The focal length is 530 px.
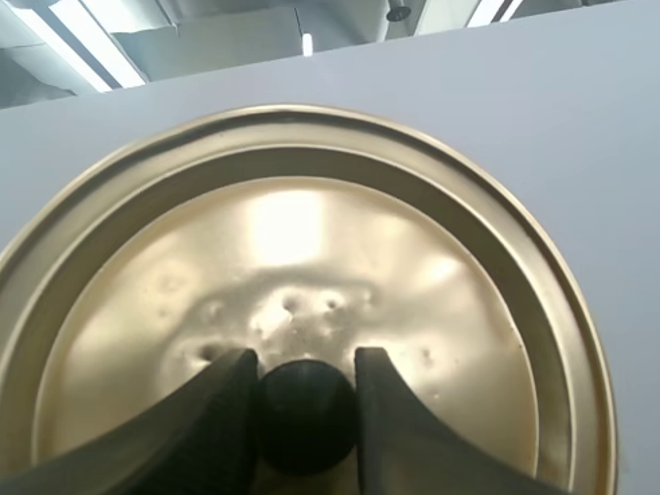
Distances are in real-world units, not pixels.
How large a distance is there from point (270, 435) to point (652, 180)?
402mm

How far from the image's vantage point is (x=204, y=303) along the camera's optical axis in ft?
0.525

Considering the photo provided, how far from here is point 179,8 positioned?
2419 millimetres

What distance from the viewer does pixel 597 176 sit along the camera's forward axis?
40.4 cm

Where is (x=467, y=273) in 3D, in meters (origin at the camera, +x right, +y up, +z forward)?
(0.044, -0.008, 0.164)

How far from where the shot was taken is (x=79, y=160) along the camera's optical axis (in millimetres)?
436

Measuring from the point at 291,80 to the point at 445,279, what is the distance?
13.36 inches

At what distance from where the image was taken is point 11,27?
2.497 m

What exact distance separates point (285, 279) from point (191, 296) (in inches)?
1.13

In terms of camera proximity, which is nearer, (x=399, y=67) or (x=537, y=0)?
(x=399, y=67)

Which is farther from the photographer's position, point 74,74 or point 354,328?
point 74,74

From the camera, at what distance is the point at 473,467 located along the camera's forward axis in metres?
0.067

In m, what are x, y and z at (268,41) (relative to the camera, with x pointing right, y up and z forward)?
(-0.337, 1.136, 2.880)

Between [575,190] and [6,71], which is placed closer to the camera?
[575,190]

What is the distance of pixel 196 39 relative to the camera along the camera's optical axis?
2.880m

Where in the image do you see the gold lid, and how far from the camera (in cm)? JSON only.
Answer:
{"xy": [288, 257], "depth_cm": 16.5}

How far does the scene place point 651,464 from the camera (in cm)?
37.5

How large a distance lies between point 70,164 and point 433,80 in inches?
12.25
